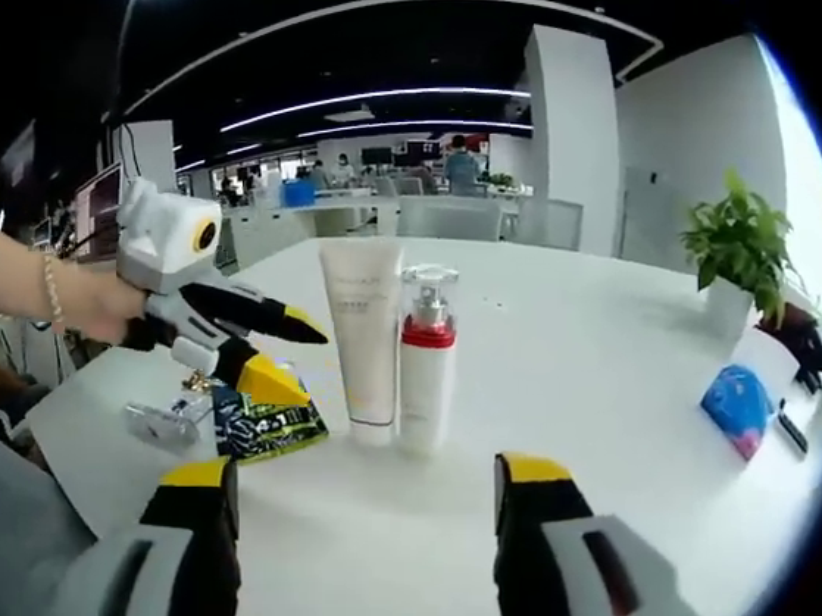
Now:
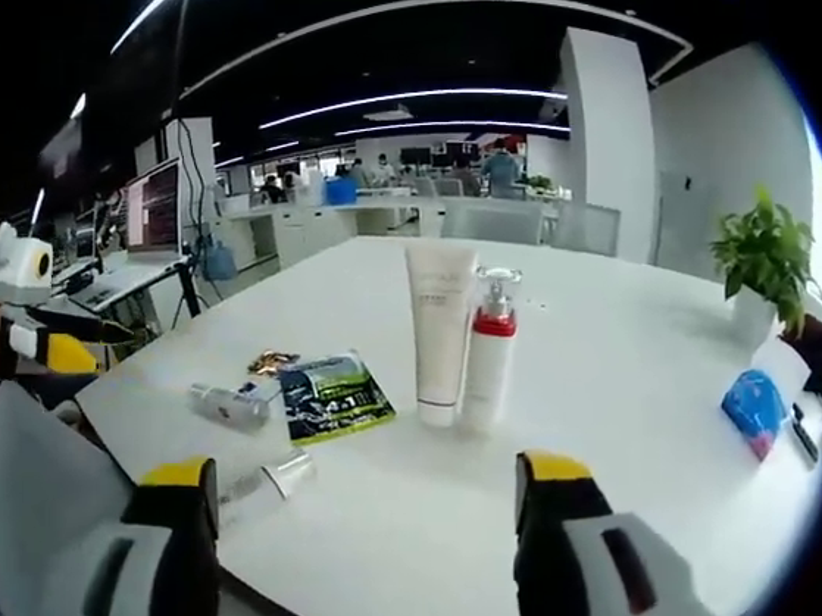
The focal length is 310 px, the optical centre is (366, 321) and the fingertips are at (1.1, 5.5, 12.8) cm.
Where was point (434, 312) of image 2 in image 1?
[357, 321]
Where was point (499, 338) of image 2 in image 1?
[433, 350]
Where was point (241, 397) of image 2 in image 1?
[170, 416]
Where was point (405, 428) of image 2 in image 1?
[340, 449]
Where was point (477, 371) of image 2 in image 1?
[412, 386]
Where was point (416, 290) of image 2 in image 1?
[334, 296]
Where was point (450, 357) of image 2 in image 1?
[380, 371]
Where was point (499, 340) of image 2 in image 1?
[434, 351]
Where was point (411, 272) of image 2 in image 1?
[327, 277]
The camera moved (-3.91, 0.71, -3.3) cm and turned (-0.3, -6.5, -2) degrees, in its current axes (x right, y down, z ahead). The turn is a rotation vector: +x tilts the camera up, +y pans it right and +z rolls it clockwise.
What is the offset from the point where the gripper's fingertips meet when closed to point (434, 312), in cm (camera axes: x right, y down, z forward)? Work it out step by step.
In image 1: (357, 321)
Lens distortion: small
Corrected for the turn = (357, 321) rotated by (0.3, 6.5, 2) degrees = (392, 320)
Parallax in x = 392 − 434 = -42 px
Pixels from centre = 392 − 366 = 26 px
Depth = (focal length × move right − pixels from centre × move ahead) ÷ parallax = (310 × (-3.91) − 26 × (-3.3)) ÷ (-42) = (-1212.1 − (-85.8)) ÷ (-42) = -1126.3 ÷ (-42) = 26.8 cm
Right of the camera = (x − centre x) × depth ÷ focal length = (434 − 366) × 26.8 ÷ 310 = 5.9 cm
Down from the camera = (y − centre y) × depth ÷ focal length = (312 − 321) × 26.8 ÷ 310 = -0.8 cm
Offset = (right, down, depth) − fingertips = (5.9, -0.8, 26.8) − (1.1, 5.5, 12.8) = (4.8, -6.3, 14.0) cm
Would closing now pinch that exact spot? no
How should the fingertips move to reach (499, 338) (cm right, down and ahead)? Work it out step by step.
In image 1: (433, 350)
Lens distortion: too large to triangulate
Depth by eye ≈ 23.7 cm
Right of the camera ≈ 10.9 cm
Down from the camera ≈ 1.5 cm
Offset = (right, down, depth) − fingertips = (10.9, 1.5, 23.7) − (1.1, 5.5, 12.8) = (9.8, -4.0, 10.9) cm
Would closing now pinch that exact spot? no
